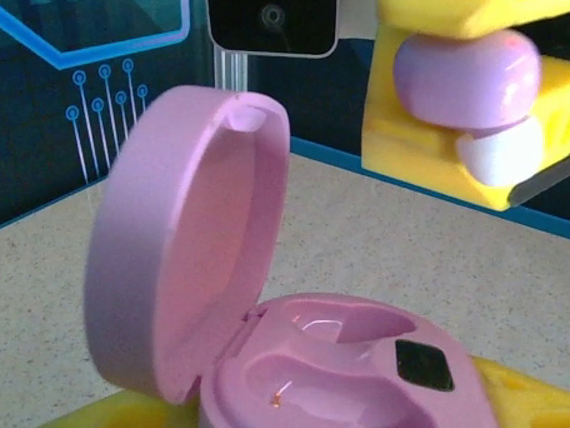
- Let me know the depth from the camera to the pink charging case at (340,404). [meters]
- 0.062 m.
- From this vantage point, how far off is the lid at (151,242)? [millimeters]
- 45 mm.
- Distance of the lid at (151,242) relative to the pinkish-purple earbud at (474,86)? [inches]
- 1.8 in.
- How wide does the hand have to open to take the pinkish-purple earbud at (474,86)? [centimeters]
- 1.7 cm.
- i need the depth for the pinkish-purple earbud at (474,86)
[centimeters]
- 6.5 cm.
